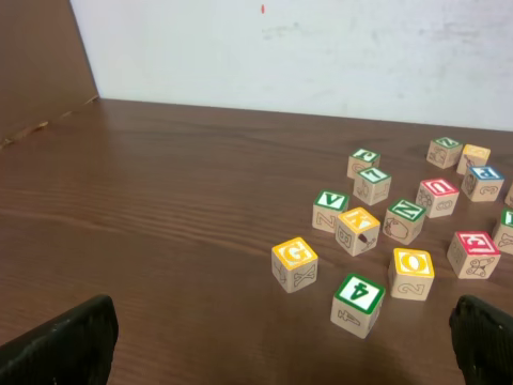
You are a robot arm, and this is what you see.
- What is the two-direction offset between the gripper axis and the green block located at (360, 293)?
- Go 6.0cm right and 11.0cm down.
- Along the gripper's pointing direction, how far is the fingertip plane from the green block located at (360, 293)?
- 13.0cm from the fingertips.
